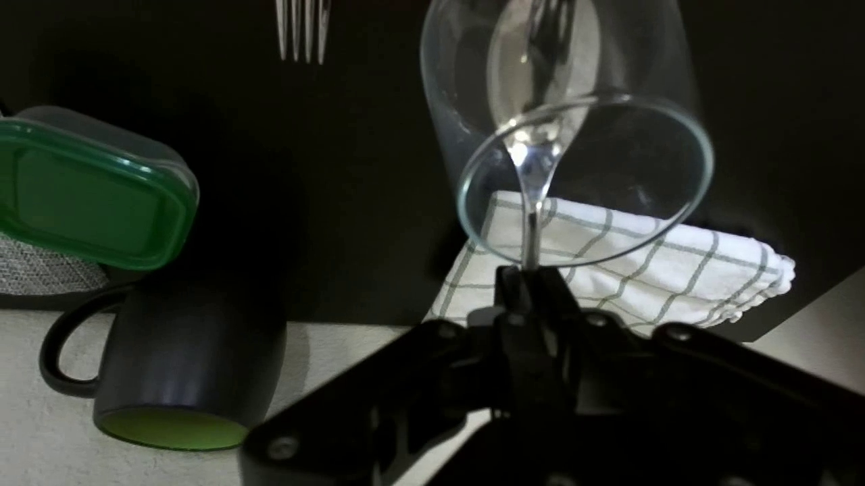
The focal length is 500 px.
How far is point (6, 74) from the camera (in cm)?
22.5
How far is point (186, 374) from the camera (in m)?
0.273
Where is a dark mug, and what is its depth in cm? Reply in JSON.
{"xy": [181, 387], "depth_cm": 26.9}
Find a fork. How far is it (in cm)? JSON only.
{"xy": [280, 25], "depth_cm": 20.6}
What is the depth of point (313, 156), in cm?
27.0
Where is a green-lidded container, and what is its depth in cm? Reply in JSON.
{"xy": [97, 184], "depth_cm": 23.4}
